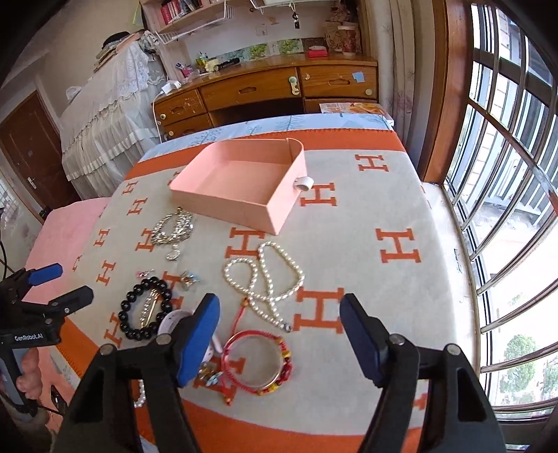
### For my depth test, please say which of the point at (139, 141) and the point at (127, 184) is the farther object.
The point at (139, 141).

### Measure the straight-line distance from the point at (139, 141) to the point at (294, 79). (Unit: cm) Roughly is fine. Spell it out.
Ninety-seven centimetres.

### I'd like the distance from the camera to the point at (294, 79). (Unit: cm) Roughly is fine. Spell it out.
Seventy-three centimetres.

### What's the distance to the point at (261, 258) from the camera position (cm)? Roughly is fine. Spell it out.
Twenty-three centimetres.

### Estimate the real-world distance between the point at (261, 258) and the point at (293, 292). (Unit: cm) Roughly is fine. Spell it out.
Five centimetres.

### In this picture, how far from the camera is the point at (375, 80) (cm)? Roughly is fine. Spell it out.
Sixty-four centimetres.

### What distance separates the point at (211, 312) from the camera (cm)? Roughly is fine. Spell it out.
Ten centimetres.

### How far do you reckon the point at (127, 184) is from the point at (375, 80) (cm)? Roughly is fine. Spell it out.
Ninety-eight centimetres.

